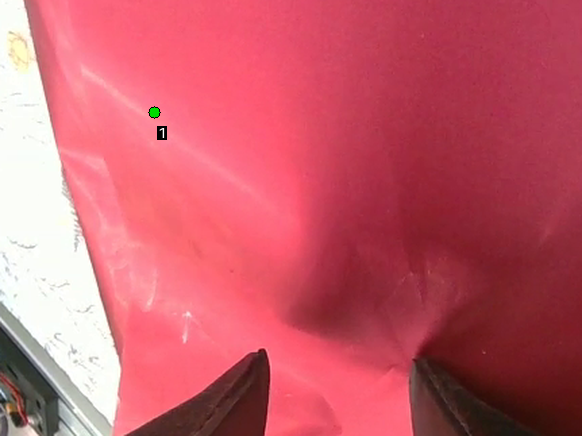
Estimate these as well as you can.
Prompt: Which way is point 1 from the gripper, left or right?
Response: Left

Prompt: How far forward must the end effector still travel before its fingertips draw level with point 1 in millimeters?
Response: About 81 millimeters

